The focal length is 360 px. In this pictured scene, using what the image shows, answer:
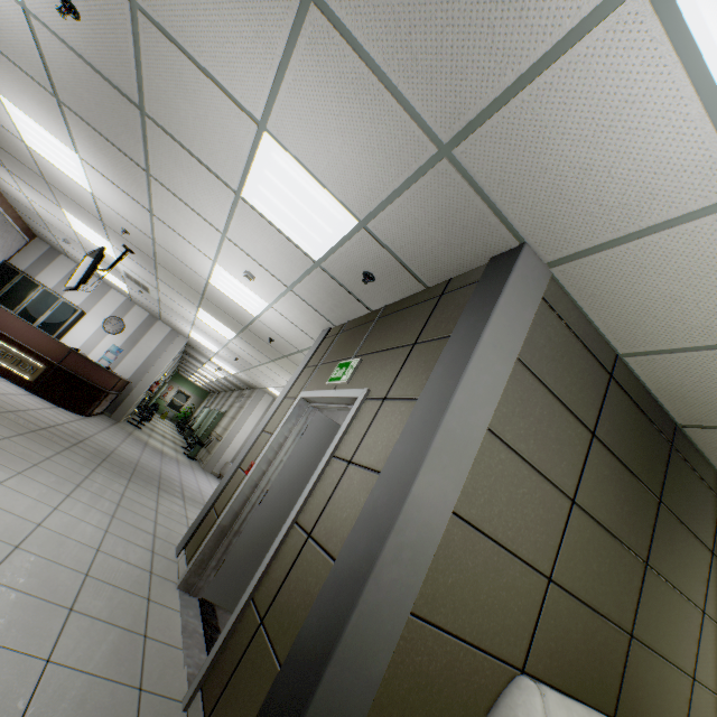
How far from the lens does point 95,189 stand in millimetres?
5262

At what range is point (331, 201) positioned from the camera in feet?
9.56

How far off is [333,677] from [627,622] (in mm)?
2279

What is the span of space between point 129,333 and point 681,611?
44.2 ft

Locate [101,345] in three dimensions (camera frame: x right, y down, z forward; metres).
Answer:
(-7.98, -0.40, 11.13)

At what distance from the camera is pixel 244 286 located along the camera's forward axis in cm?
546

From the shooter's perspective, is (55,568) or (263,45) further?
(55,568)

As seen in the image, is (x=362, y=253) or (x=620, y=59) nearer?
(x=620, y=59)

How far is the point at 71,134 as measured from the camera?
4.26m

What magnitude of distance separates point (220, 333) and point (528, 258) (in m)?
8.08

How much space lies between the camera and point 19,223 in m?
9.60

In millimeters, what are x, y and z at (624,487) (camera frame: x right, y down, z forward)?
(1941, 944, 2615)

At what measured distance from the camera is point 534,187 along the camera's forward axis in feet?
6.53

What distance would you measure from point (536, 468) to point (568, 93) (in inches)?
76.5

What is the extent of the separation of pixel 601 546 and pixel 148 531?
4.52m

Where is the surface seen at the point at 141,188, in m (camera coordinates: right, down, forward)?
(-2.70, -2.12, 4.47)

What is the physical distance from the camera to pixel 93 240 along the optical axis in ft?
25.2

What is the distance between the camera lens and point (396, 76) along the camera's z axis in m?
1.88

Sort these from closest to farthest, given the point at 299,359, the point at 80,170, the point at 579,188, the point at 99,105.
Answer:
the point at 579,188 < the point at 99,105 < the point at 80,170 < the point at 299,359

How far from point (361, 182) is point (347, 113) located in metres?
0.46

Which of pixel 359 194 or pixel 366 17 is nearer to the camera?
pixel 366 17

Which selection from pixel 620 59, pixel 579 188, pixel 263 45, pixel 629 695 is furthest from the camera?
pixel 629 695

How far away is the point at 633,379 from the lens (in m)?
2.82
